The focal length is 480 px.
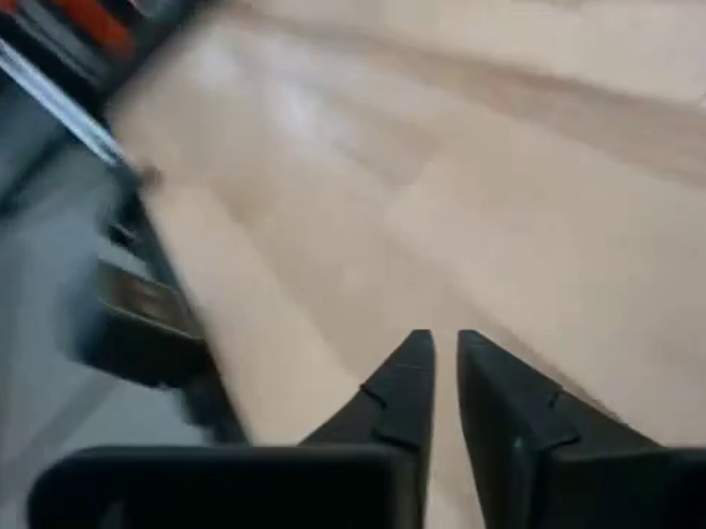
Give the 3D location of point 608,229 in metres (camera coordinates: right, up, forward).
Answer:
(0.076, 0.010, 0.135)

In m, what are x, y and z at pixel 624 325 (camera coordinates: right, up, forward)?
(0.072, -0.016, 0.119)

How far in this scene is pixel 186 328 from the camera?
214mm

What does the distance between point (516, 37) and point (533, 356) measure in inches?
5.75

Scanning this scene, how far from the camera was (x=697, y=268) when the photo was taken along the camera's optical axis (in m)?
0.115

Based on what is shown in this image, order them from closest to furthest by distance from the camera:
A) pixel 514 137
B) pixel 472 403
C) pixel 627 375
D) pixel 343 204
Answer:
1. pixel 472 403
2. pixel 627 375
3. pixel 514 137
4. pixel 343 204

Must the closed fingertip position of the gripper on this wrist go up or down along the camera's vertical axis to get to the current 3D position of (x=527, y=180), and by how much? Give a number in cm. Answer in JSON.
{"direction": "up", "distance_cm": 4.9}

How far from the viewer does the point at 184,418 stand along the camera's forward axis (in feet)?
0.678

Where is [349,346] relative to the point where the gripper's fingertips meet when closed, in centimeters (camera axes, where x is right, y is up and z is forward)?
(-2.1, -1.0, 6.4)

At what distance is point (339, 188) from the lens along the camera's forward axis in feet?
0.727

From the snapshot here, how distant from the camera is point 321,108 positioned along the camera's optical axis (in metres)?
0.269

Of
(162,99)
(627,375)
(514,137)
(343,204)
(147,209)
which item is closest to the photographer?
(627,375)

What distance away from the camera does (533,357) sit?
0.129 meters

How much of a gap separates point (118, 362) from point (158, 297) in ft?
0.108

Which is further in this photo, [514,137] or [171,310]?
[171,310]

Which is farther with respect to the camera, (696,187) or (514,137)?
(514,137)

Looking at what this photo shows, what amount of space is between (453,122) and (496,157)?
0.033 metres

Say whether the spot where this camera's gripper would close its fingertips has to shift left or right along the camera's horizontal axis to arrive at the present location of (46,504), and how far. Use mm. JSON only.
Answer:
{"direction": "left", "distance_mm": 44}

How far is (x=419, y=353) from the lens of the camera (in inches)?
3.51

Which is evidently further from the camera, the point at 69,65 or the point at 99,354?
the point at 69,65

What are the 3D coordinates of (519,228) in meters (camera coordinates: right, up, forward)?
(0.055, 0.012, 0.153)

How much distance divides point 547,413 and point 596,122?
0.128 m

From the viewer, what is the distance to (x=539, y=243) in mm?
146

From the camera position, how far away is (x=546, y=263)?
14.1 cm

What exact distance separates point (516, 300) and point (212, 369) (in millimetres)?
136

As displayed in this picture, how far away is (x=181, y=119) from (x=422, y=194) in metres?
0.274

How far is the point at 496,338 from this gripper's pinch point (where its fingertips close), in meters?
0.039
